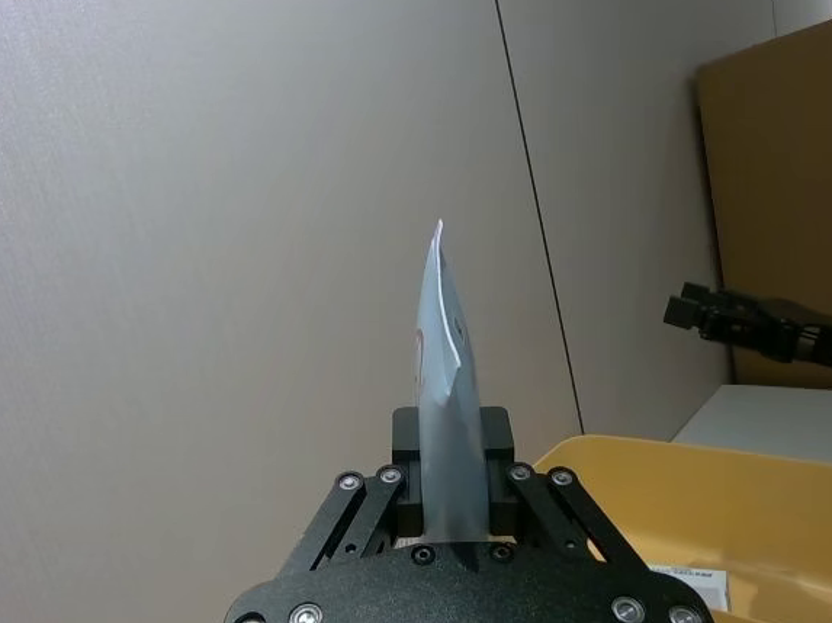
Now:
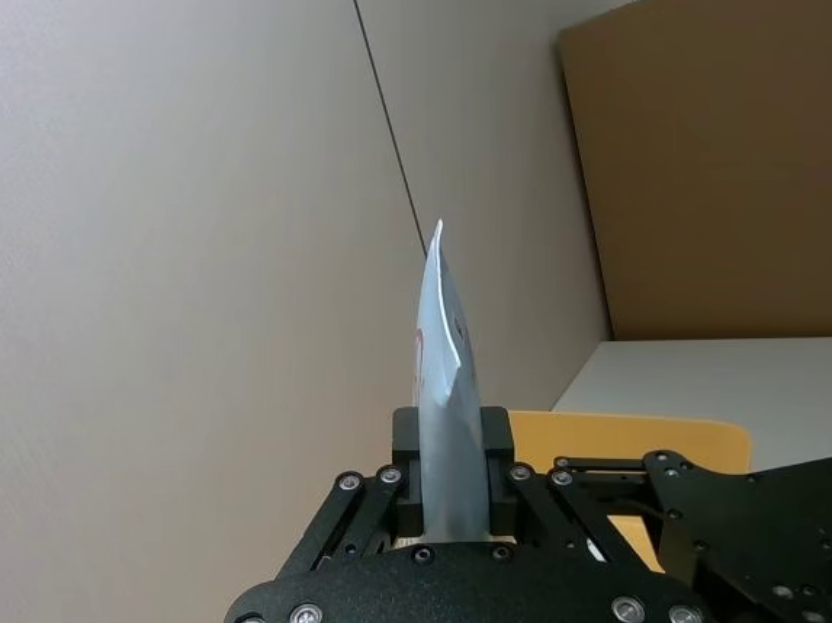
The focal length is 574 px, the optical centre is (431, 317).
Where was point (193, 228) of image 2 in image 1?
[351, 234]
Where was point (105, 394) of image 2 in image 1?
[269, 370]
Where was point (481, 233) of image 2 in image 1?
[605, 261]
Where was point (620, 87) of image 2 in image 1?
[759, 124]
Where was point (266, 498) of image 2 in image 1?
hidden
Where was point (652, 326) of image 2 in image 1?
[780, 372]
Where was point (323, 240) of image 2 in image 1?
[458, 254]
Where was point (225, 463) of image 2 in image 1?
[358, 448]
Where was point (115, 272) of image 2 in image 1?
[287, 266]
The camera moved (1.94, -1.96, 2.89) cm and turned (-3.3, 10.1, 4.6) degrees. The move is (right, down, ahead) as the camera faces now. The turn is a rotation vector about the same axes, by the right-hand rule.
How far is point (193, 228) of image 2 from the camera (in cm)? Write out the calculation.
Match in image 1: (351, 234)
Lens distortion: small
Without the rotation = (351, 234) rotated by (3.3, -10.1, -4.6) degrees = (235, 207)
Parallax in x = 235 - 193 = 42 px
Pixels from centre = 235 - 431 = -196 px
Depth = (focal length * move right - pixels from centre * move ahead) / parallax = (574 * 1.94 - (-196) * 2.89) / 42 = (1113.56 - (-566.44)) / 42 = 1680 / 42 = 40.0 cm
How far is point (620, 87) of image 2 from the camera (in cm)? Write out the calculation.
Match in image 1: (759, 124)
Lens distortion: small
Without the rotation = (759, 124) rotated by (3.3, -10.1, -4.6) degrees = (625, 82)
Parallax in x = 625 - 620 = 5 px, too small to triangulate
Depth by eye ~ 83.0 cm
